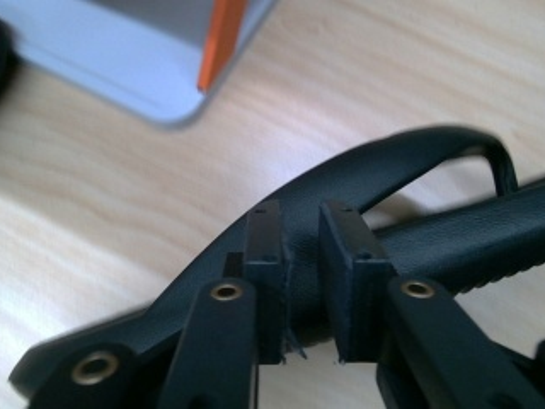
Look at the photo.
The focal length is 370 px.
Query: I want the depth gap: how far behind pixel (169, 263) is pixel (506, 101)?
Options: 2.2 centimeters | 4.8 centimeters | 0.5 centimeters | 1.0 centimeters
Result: 4.8 centimeters
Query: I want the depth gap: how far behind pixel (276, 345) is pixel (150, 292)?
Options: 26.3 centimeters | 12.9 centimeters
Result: 12.9 centimeters
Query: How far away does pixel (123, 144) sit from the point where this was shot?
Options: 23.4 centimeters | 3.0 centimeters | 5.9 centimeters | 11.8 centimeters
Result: 23.4 centimeters
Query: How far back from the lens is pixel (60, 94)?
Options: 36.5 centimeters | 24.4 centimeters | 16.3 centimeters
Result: 24.4 centimeters
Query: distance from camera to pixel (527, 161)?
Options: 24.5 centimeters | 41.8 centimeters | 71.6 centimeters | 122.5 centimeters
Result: 24.5 centimeters
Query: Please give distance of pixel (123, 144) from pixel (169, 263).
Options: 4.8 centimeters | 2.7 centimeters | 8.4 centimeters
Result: 8.4 centimeters
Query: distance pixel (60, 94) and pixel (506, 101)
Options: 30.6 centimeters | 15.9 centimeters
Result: 30.6 centimeters
